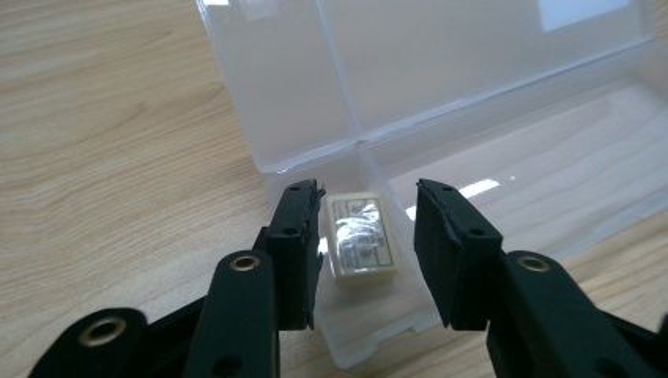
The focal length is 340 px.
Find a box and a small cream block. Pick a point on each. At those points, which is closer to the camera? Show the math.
Box: at (441, 95), depth ≈ 14.9 cm
Small cream block: at (361, 238), depth ≈ 12.2 cm
Compare the depths: 12.2 < 14.9
Answer: small cream block
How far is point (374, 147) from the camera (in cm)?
14.4
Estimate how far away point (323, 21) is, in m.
0.13
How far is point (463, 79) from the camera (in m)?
0.15
